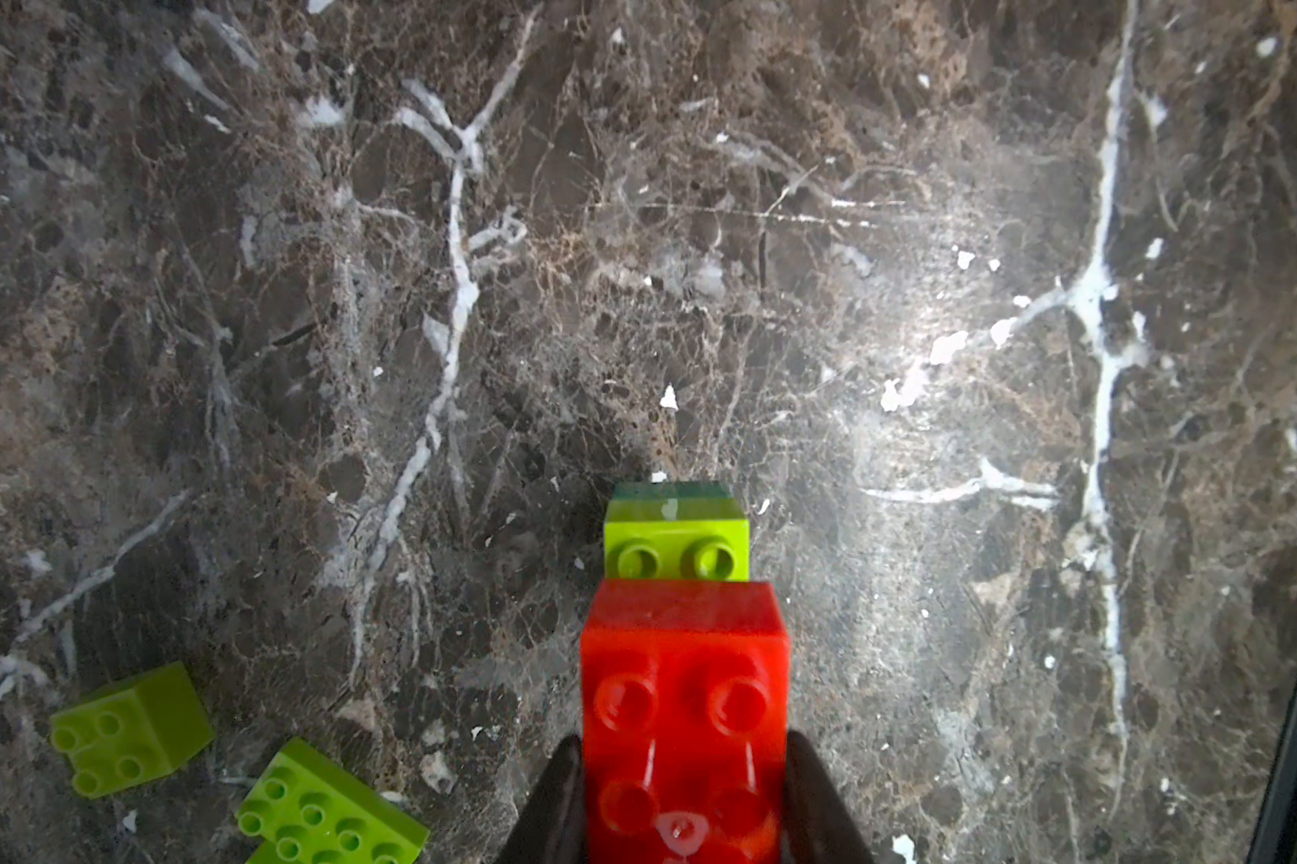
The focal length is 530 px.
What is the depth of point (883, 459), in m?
0.19
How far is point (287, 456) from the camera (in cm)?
18.9
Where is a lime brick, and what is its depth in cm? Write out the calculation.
Location: (126, 737)
Edge pixels: (112, 684), (147, 781)
Size in pixels = sqrt((147 - 112)^2 + (781 - 684)^2) = 103 px
Actual size: about 3.4 cm
Distance from the camera = focal length * actual size / size in pixels = 530 * 3.4 / 103 = 17.5 cm
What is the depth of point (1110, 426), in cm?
19.3
